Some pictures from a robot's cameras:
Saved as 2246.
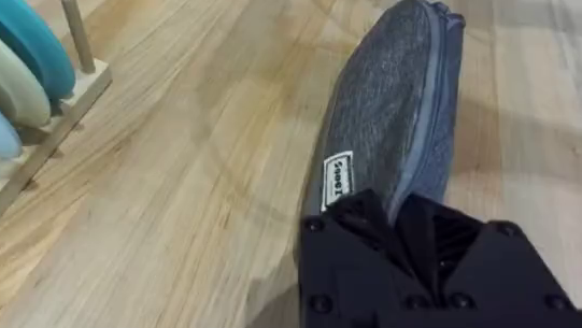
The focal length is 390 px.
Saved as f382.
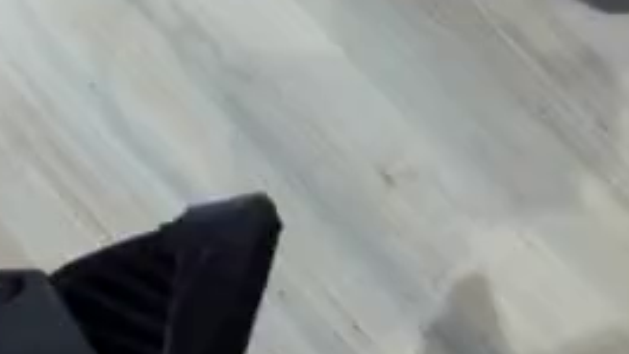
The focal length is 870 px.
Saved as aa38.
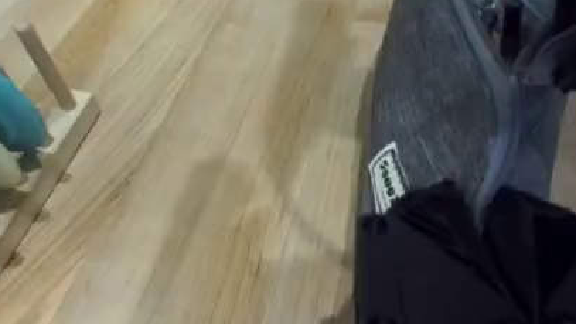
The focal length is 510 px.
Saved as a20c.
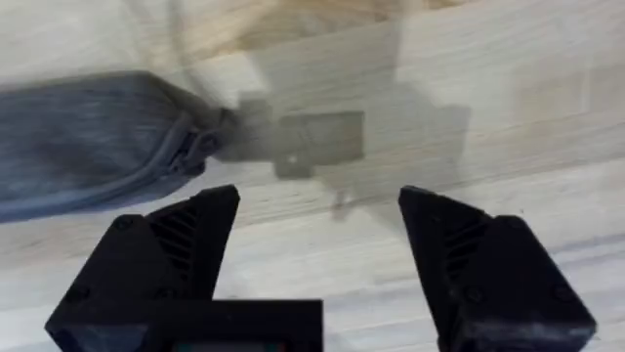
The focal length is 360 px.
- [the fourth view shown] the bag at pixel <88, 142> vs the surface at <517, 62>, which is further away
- The surface at <517, 62>
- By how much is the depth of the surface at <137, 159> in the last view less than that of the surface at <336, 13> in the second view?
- 25.9 cm
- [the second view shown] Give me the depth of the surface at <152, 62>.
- Approximately 48.7 cm
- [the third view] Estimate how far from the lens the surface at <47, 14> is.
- Approximately 37.6 cm
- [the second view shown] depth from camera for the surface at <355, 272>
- Approximately 44.2 cm
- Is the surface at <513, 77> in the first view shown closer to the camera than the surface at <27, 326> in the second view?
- Nope
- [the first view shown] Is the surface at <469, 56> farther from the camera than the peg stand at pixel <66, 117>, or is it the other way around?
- The surface at <469, 56>
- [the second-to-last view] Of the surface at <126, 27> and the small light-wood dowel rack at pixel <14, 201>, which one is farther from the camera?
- The surface at <126, 27>
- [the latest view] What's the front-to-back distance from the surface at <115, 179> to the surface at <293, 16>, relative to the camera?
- Approximately 3.4 cm
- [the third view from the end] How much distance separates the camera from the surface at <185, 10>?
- Approximately 48.5 cm
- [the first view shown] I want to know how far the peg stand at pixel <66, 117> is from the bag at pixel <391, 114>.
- Approximately 20.1 cm
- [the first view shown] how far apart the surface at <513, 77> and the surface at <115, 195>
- Approximately 39.3 cm
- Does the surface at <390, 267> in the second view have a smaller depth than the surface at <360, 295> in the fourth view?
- Nope
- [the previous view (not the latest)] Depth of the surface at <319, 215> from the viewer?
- Approximately 27.2 cm
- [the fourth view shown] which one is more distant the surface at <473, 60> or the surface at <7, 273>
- The surface at <7, 273>
